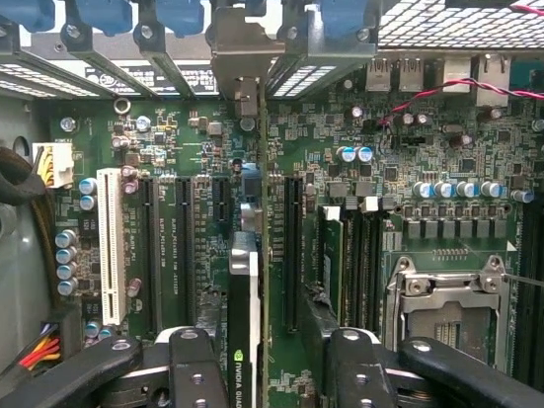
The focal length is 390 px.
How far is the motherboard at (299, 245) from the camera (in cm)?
22.8
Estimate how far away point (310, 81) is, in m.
0.16
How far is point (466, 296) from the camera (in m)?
0.23
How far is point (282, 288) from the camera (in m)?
0.23
